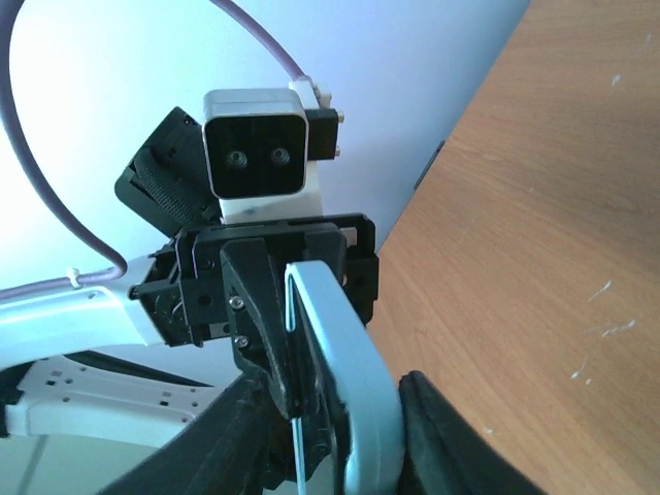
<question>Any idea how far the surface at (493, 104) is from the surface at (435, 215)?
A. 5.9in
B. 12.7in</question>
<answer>A.</answer>
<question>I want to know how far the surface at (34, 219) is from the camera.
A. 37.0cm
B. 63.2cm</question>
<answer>B.</answer>
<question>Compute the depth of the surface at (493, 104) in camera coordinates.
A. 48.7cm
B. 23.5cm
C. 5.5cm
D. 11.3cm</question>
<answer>A.</answer>
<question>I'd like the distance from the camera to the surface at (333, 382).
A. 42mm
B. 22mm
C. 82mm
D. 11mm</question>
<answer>C.</answer>
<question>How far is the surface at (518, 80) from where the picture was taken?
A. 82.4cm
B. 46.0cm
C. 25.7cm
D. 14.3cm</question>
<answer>B.</answer>
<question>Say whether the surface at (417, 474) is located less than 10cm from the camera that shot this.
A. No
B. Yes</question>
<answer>B.</answer>
